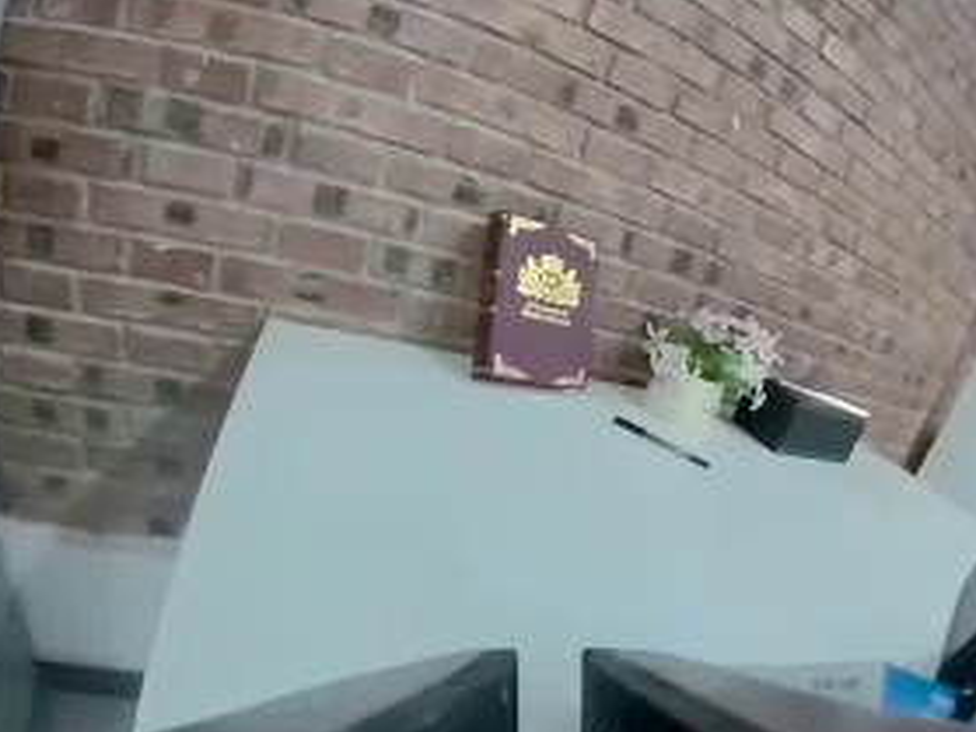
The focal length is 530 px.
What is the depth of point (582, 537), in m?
0.422
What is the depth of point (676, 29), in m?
0.683
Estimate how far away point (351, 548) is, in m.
0.321
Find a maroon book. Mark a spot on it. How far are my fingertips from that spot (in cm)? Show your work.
Where the fingertips would meet: at (572, 621), depth: about 11.0 cm
Maroon book: at (540, 285), depth: about 69.0 cm
Ahead = object depth - fingertip depth = 69.0 - 11.0 = 58.0 cm
Right of the fingertips: about -0.2 cm
Down from the fingertips: about -17.6 cm
Total distance = sqrt(ahead^2 + right^2 + down^2) = sqrt(58.0^2 + (-0.2)^2 + (-17.6)^2) = 60.6 cm
